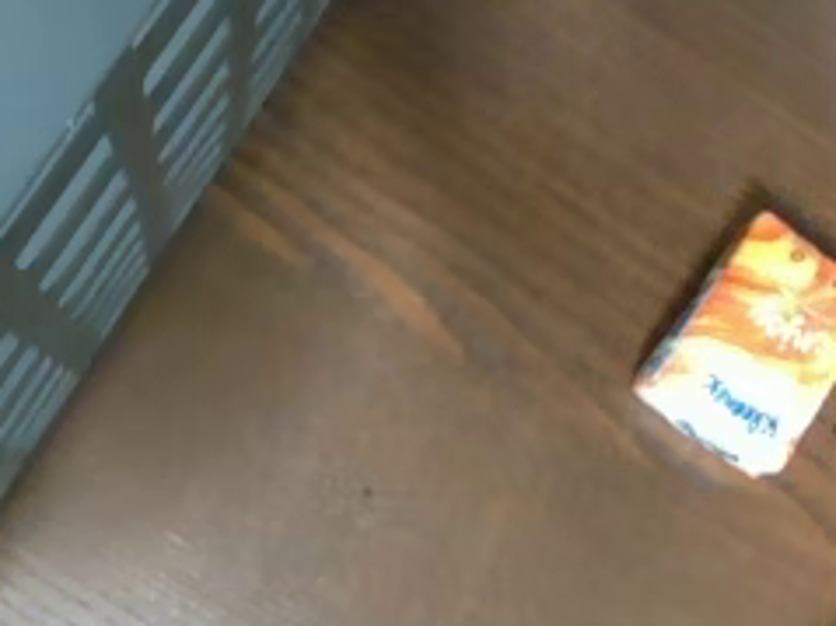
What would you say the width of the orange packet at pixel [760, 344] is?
~2.1 in
